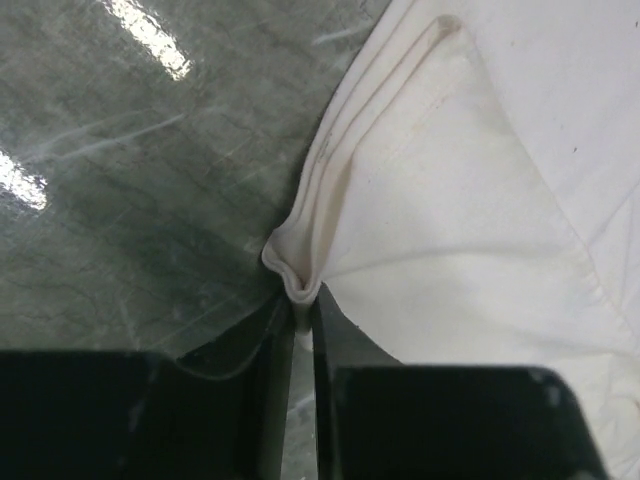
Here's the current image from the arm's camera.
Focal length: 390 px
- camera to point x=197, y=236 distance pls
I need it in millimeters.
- 130 mm
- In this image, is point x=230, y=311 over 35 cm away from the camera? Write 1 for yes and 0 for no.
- 0
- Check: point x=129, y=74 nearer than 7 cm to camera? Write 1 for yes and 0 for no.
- 0
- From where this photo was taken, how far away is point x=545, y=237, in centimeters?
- 20.6 cm
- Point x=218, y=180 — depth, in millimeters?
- 127 mm
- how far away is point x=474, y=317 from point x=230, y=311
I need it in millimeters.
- 127 mm
